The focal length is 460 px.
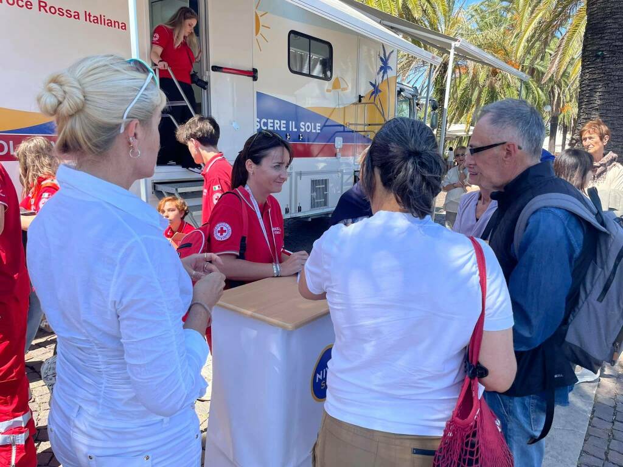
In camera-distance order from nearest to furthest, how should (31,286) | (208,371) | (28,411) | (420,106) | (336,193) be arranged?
(28,411) < (31,286) < (208,371) < (336,193) < (420,106)

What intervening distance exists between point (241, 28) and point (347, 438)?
4665 millimetres

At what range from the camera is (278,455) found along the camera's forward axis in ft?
6.18

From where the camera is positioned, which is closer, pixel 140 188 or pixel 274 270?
pixel 274 270

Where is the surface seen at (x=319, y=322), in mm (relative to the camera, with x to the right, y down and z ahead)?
(36, 387, 1981)

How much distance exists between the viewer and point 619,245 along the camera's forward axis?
1562 millimetres

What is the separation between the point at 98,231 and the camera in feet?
3.41

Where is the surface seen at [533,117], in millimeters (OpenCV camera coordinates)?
(871, -456, 1786)

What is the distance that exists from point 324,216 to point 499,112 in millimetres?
5393

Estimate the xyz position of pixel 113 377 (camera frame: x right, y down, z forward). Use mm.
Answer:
(-501, 366, 1153)

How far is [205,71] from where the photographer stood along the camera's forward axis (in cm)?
473

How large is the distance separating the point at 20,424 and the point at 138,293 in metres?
1.65

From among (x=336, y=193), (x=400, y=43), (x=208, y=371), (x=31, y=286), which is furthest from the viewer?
(x=336, y=193)

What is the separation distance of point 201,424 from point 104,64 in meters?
2.43

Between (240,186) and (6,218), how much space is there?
109 centimetres

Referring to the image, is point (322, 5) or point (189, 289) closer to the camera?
point (189, 289)

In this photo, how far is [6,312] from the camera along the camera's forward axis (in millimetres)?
2102

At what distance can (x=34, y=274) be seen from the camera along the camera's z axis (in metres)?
1.18

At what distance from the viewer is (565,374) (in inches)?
63.4

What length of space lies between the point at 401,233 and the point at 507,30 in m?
23.6

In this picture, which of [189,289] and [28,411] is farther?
[28,411]

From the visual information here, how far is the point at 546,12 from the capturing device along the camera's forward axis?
10.6 m

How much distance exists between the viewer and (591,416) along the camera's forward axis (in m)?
3.24
